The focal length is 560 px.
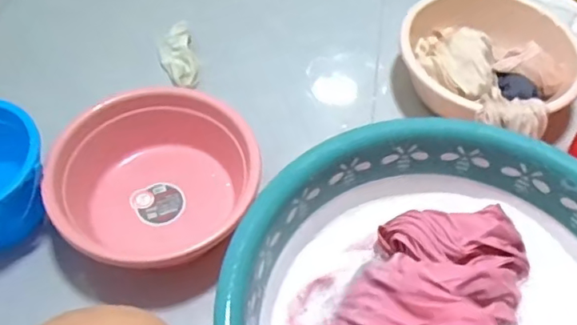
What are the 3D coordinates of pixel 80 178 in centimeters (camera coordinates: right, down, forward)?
(-30.8, 2.3, 82.9)

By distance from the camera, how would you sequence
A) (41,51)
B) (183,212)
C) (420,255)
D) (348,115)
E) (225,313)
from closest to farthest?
1. (225,313)
2. (420,255)
3. (183,212)
4. (348,115)
5. (41,51)

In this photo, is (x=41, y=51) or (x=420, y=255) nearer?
(x=420, y=255)

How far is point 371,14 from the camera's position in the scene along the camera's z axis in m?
1.20

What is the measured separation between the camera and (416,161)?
0.54 m

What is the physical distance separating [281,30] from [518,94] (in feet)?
1.61

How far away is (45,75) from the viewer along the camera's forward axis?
114.9cm

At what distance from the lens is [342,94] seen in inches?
41.98

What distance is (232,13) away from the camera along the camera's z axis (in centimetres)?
120.7

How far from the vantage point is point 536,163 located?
506 millimetres

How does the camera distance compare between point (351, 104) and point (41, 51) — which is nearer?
point (351, 104)

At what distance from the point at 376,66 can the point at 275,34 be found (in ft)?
0.74

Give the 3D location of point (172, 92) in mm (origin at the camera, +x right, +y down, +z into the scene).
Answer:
(-187, -113, 901)

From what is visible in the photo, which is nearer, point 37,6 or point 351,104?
point 351,104

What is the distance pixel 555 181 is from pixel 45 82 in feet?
3.26

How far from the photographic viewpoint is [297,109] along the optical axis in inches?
40.82

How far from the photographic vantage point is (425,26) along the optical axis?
110.0cm

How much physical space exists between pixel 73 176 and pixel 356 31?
25.54 inches

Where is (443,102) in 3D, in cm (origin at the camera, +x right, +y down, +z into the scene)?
(26.1, -10.2, 94.5)

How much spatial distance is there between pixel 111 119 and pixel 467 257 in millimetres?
593

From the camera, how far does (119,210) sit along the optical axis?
2.820 feet

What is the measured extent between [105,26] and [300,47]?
1.436 ft

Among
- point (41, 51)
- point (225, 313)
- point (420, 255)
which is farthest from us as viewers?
point (41, 51)
